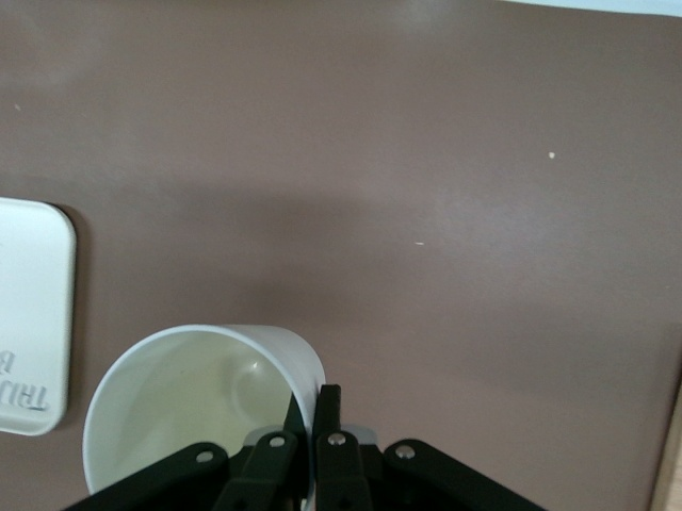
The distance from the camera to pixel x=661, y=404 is 0.337 m.
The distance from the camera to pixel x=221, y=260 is 0.364 m.
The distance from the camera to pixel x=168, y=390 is 0.175 m.
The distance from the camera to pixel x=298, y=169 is 0.351 m.
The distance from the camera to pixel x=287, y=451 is 0.112 m.
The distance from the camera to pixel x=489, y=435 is 0.354 m.
